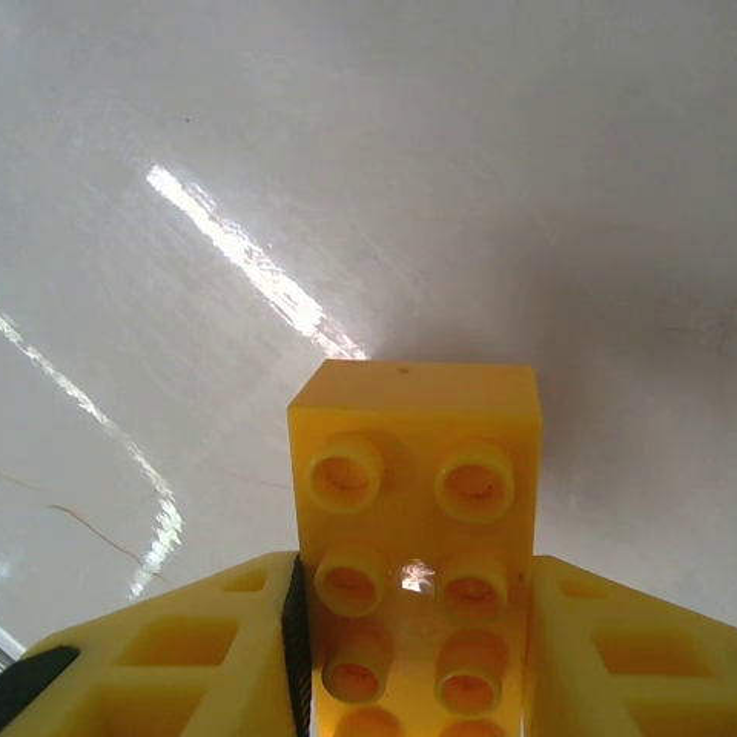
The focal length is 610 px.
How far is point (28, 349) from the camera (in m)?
0.16
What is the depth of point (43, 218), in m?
0.15
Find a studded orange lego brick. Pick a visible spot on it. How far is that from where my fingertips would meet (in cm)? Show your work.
Where the fingertips would meet: pixel (414, 584), depth ≈ 9.4 cm
Studded orange lego brick: pixel (416, 453), depth ≈ 7.5 cm
Ahead = object depth − fingertip depth = 7.5 − 9.4 = -1.9 cm
Right of the fingertips ≈ 0.0 cm
Down from the fingertips ≈ -2.3 cm
Total distance = √(ahead² + right² + down²) = √((-1.9)² + 0.0² + (-2.3)²) = 3.0 cm
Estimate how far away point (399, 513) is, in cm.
7.8
